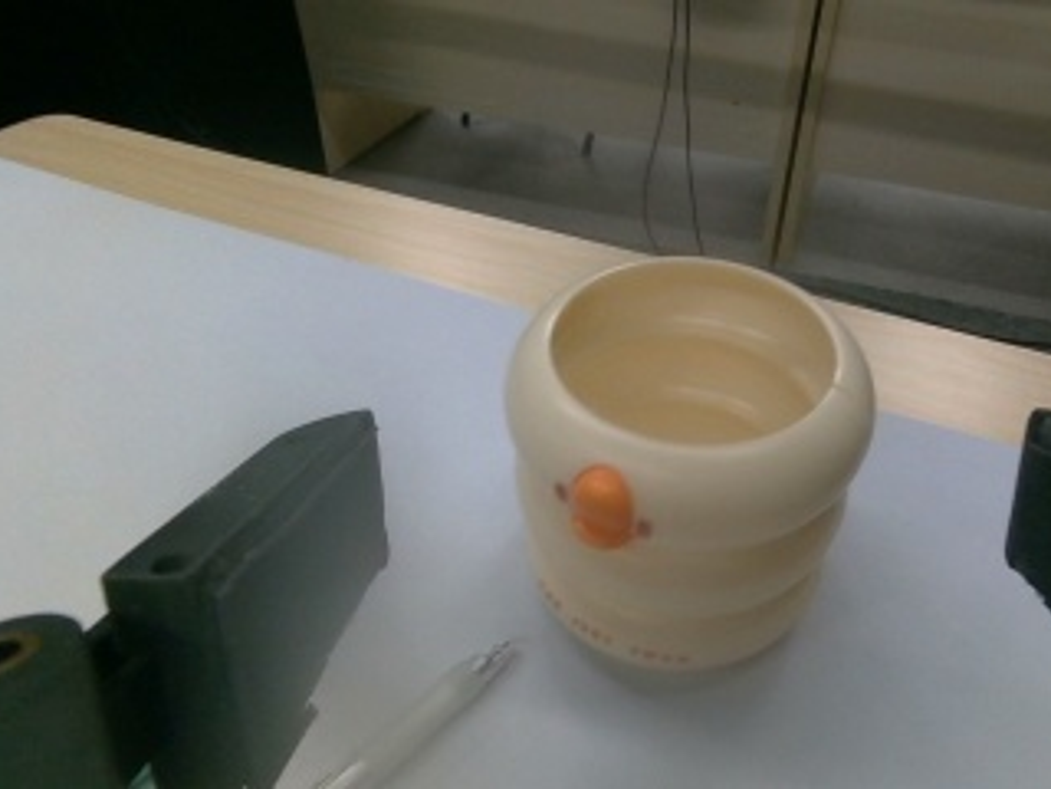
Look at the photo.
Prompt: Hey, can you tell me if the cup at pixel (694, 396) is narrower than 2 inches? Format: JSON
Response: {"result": false}

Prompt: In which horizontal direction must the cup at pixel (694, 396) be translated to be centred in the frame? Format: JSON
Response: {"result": "left"}

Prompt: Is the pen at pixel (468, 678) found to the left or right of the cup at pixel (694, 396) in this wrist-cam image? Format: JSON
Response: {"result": "left"}

